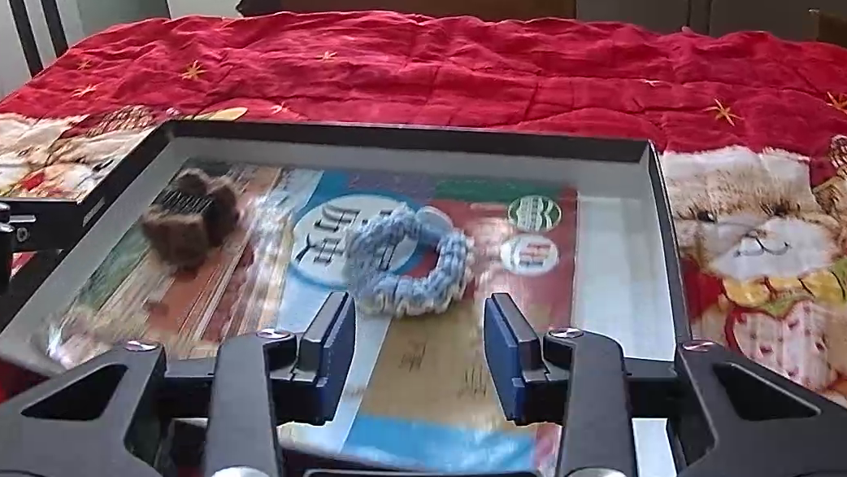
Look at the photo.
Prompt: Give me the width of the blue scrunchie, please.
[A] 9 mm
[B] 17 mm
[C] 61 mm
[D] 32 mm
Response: C

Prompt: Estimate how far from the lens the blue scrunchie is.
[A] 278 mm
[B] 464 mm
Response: A

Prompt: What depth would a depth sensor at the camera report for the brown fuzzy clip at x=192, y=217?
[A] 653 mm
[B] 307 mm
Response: B

